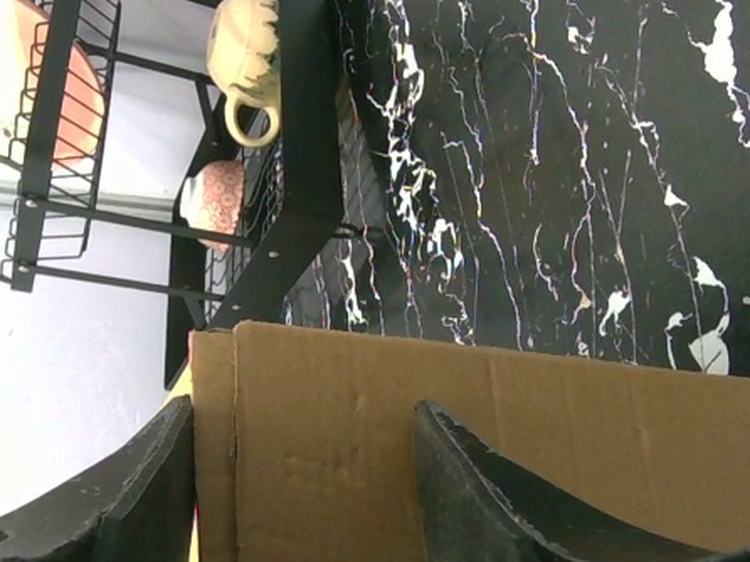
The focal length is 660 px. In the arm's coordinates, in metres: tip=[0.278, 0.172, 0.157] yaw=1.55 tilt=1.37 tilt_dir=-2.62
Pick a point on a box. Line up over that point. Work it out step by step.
Box: at (695, 458)
Where the gripper would land: (311, 417)
Gap right in the image ≈ 0.012 m
Gap up in the image ≈ -0.012 m
Image right, in the arm's axes = (cos(yaw), sin(yaw)) = (cos(1.55), sin(1.55)) = (0.021, 1.000)
Image up, in the arm's axes = (-sin(yaw), cos(yaw)) = (-1.000, 0.021)
Move = gap right · image right + gap up · image up = 0.012 · (0.021, 1.000) + (-0.012) · (-1.000, 0.021) = (0.012, 0.012) m
Goal = tip + move = (0.278, 0.172) + (0.012, 0.012) = (0.290, 0.184) m
Distance to move = √(0.012² + 0.012²) = 0.017 m
Already lined up (within 0.02 m)? 0.017 < 0.02, so yes
